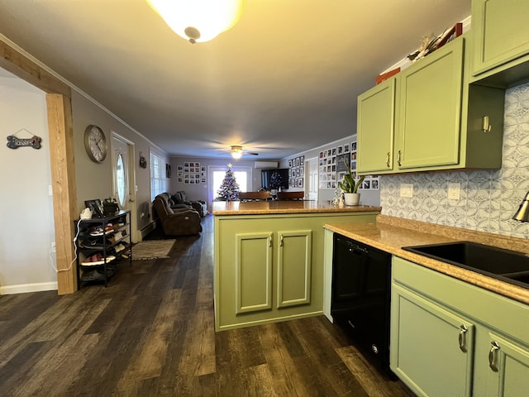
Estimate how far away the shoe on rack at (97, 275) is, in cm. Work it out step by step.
Edges: (80, 276), (113, 273)
Actual size ≈ 39.3 cm
Size in the image = √((113 - 80)² + (276 - 273)²) = 33 px
Focal length ≈ 230 px
Depth = focal length × actual size / size in the image = 230 × 39.3 / 33 = 273.9 cm
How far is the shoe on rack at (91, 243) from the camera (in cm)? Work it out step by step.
Edges: (79, 243), (104, 245)
Actual size ≈ 29.5 cm
Size in the image = √((104 - 79)² + (245 - 243)²) = 25 px
Depth = focal length × actual size / size in the image = 230 × 29.5 / 25 = 271.4 cm
